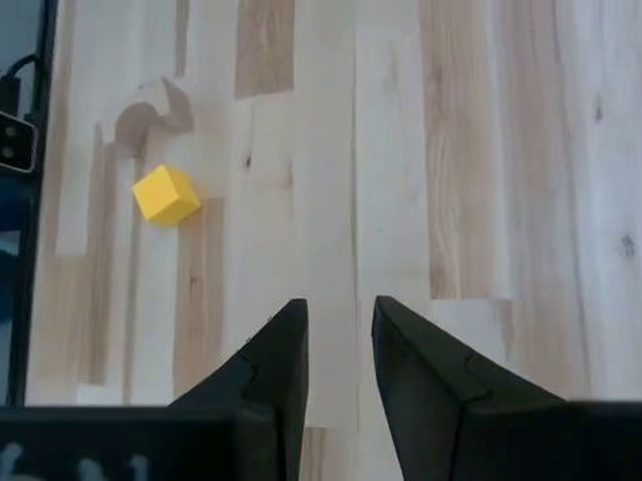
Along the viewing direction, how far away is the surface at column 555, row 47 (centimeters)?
26.1 cm
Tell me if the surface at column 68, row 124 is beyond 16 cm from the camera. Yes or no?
yes
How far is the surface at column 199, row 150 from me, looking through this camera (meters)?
0.322 m
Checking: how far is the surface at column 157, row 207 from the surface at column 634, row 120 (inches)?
11.4 in
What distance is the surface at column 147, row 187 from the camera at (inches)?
11.6 in
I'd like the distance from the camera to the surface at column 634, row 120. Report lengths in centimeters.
24.3 cm
